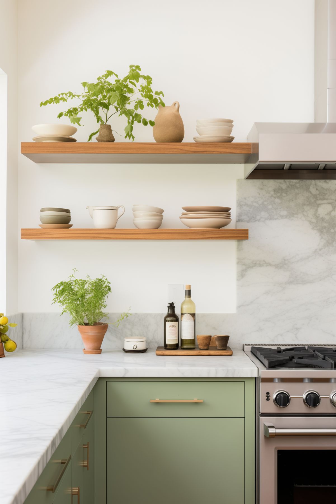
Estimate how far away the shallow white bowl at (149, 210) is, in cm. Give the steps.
Opposite edges: (131, 207), (163, 210)
Real size ≈ 16.3 cm
Size in the image = √((163 − 131)² + (210 − 207)²) = 32 px
Focal length ≈ 450 px
Depth = focal length × real size ÷ size in the image = 450 × 16.3 ÷ 32 = 229.2 cm
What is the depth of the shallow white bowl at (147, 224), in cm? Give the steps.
Opposite edges: (133, 223), (161, 223)
Real size ≈ 14.4 cm
Size in the image = 161 − 133 = 28 px
Depth = focal length × real size ÷ size in the image = 450 × 14.4 ÷ 28 = 231.4 cm
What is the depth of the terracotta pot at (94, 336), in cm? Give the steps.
Opposite edges: (96, 323), (96, 354)
Real size ≈ 15.8 cm
Size in the image = 354 − 323 = 31 px
Depth = focal length × real size ÷ size in the image = 450 × 15.8 ÷ 31 = 229.4 cm
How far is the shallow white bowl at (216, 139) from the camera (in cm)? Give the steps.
Opposite edges: (193, 139), (234, 139)
Real size ≈ 20.3 cm
Size in the image = 234 − 193 = 41 px
Depth = focal length × real size ÷ size in the image = 450 × 20.3 ÷ 41 = 222.8 cm
